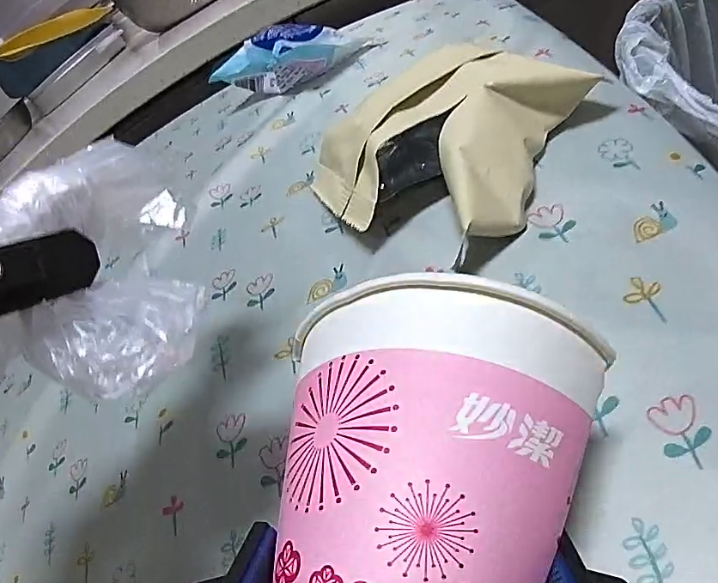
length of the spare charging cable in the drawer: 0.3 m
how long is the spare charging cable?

the spare charging cable is 0.3 m long.

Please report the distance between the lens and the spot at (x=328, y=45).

15.5 inches

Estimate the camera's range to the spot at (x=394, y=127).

9.0 inches

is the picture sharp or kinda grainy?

it's a bit soft and grainy, though the main shapes and patterns are still easy to make out.

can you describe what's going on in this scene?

a paper cup with a pink band and starburst designs is up close to the camera, above a pale blue-green tablecloth printed with flowers and snails. behind it are a crumpled tan packet and a small blue and white packet, with clear crinkly plastic and a black object off to the left. another plastic bag shows in the top right corner.

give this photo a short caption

a pink and white paper cup held over a table with a flower and snail patterned cover.

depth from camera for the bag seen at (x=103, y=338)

5.4 inches

